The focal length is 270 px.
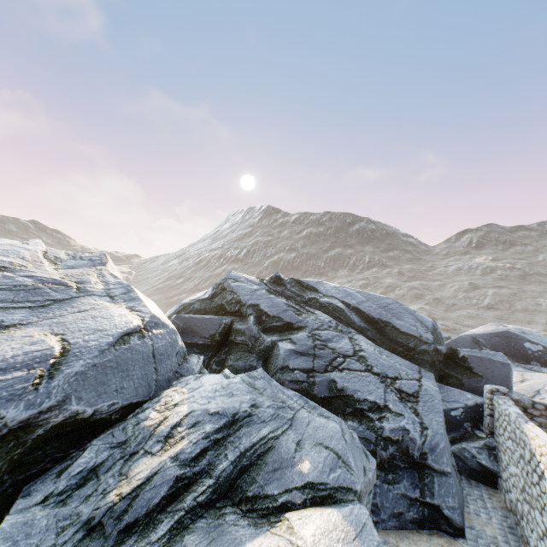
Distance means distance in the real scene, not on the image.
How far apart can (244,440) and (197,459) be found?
99 cm

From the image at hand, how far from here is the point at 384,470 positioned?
7855mm

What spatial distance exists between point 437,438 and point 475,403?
4.74 meters

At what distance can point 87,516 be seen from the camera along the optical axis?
4.31m

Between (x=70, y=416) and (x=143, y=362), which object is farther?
(x=143, y=362)

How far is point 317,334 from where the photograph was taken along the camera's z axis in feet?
38.6

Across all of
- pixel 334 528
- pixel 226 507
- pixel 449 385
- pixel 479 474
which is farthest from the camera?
pixel 449 385

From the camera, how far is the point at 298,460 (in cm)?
552

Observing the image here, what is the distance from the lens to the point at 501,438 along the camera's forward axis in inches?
363

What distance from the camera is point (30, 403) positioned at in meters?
4.64

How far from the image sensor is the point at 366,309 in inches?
568

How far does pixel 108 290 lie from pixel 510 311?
6127 cm

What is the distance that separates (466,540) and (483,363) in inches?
304

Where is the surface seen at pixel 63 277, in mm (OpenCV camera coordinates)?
(-7390, 135, 9633)

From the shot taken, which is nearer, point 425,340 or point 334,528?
point 334,528

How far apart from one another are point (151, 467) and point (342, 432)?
403 centimetres

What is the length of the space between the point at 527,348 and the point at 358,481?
19133 millimetres

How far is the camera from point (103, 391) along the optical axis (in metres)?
5.90

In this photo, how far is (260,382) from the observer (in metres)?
8.00

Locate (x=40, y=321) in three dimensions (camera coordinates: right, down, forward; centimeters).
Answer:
(-605, 125, 710)

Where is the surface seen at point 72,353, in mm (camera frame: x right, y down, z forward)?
(-4418, 1754, 6004)

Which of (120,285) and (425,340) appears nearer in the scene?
(120,285)

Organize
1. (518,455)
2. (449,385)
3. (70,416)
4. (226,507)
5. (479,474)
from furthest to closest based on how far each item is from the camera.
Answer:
(449,385) > (479,474) > (518,455) > (70,416) > (226,507)
